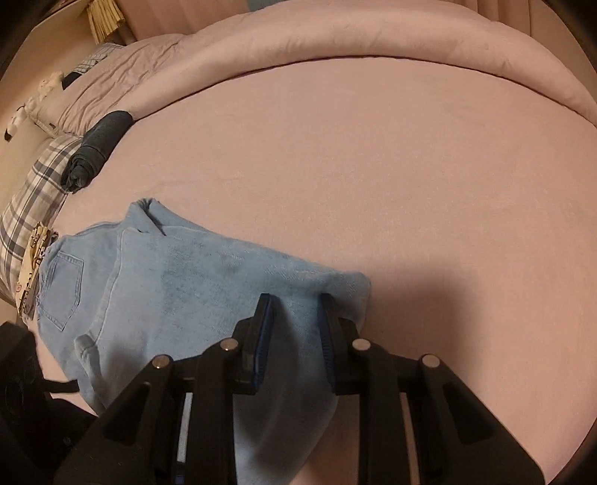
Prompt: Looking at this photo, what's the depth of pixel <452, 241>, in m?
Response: Approximately 0.125 metres.

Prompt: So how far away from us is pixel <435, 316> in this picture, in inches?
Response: Approximately 4.3 inches.

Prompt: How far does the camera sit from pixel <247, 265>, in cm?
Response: Approximately 13.6 centimetres.

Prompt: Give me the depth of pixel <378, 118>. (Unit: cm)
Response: Approximately 19.1 centimetres.

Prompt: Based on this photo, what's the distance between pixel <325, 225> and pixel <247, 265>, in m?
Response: Approximately 0.059 metres.

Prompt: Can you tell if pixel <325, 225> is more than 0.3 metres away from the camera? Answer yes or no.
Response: No.

